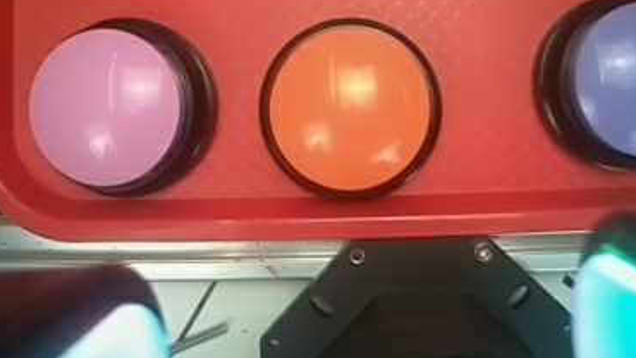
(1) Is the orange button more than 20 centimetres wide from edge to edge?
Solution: no
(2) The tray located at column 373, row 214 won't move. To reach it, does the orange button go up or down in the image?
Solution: down
